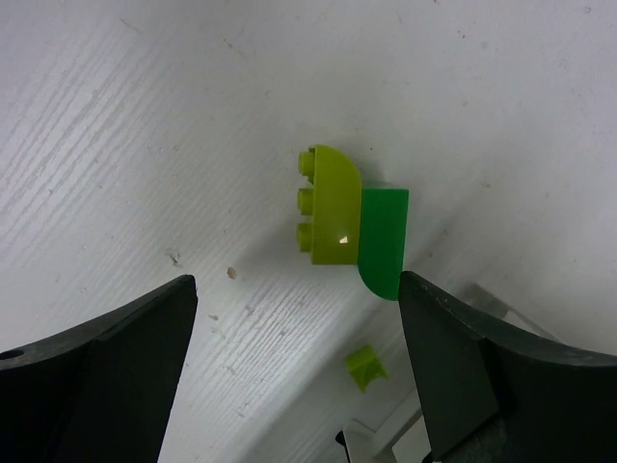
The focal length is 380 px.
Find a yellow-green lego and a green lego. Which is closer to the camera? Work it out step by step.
Yellow-green lego: pixel (331, 204), depth ≈ 15.0 cm
Green lego: pixel (364, 367), depth ≈ 19.2 cm
Comparison: 15.0 < 19.2
Closer to the camera: yellow-green lego
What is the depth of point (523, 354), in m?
0.071
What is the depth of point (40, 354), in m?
0.076
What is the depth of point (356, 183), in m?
0.149
